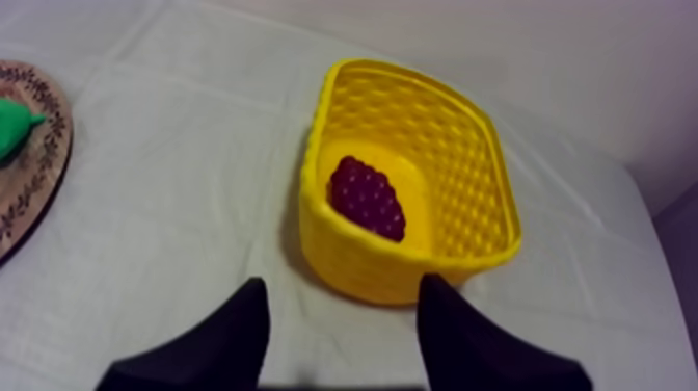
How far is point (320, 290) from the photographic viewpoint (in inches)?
13.12

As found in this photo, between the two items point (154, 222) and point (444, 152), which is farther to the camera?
point (444, 152)

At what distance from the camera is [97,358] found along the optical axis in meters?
0.23

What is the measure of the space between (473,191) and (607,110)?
47.4 cm

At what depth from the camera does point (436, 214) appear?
42.2cm

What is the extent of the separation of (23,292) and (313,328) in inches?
9.56

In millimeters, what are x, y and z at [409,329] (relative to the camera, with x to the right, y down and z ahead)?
(43, 116, 339)

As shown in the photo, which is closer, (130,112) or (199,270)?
(199,270)

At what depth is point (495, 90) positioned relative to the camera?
0.65m

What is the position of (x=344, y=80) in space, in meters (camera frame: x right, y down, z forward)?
(-0.016, -0.112, 0.379)

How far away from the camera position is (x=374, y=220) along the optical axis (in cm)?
34.5

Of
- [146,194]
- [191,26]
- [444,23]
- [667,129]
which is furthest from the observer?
[667,129]

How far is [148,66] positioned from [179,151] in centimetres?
14.6

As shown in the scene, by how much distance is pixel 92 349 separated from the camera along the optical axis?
23.2 cm

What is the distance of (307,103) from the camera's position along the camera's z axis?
18.50 inches

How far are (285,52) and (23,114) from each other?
0.34 meters

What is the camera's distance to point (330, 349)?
0.997ft

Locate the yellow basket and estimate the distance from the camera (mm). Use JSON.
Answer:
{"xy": [311, 156], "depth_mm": 266}
